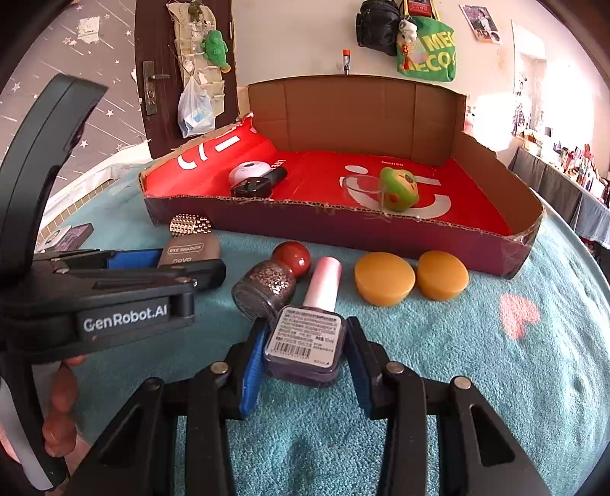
Need the closer of the nail polish bottle near (305, 343) and the case near (191, 251) to the camera.
=> the nail polish bottle
How far is the surface at (185, 381) from me, looking through this camera?
=> ~7.1 centimeters
Which one's nearer, the surface at (443, 140) or the surface at (214, 100)?
=> the surface at (443, 140)
I want to know how far the case near (191, 251) is from the nail polish bottle near (305, 343).
=> ~10.8 centimeters
The surface at (169, 203) — depth?
=> ~18.6 centimeters
